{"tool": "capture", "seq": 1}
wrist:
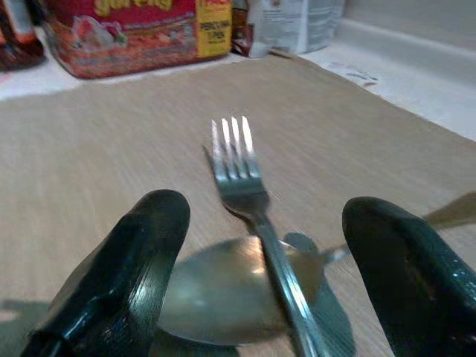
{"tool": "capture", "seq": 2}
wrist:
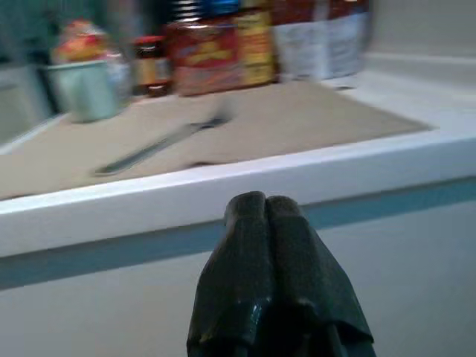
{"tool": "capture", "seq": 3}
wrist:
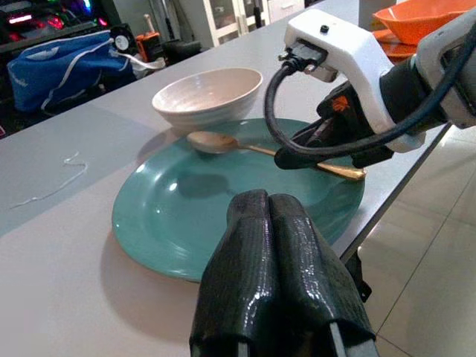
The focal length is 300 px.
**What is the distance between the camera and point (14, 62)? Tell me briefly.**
Looking through the camera, point (14, 62) is about 70.7 centimetres away.

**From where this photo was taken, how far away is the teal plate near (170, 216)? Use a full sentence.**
By my estimate, the teal plate near (170, 216) is 28.4 centimetres from the camera.

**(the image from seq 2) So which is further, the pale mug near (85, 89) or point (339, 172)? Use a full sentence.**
Between the pale mug near (85, 89) and point (339, 172), the one lying at greater depth is the pale mug near (85, 89).

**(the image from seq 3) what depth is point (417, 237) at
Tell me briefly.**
Measured from the camera, point (417, 237) is 96.0 centimetres away.

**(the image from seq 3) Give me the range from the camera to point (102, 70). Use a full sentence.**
The estimated depth of point (102, 70) from the camera is 76.6 centimetres.

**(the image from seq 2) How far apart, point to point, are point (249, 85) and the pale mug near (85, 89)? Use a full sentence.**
The estimated distance from the pale mug near (85, 89) to point (249, 85) is 26.8 centimetres.

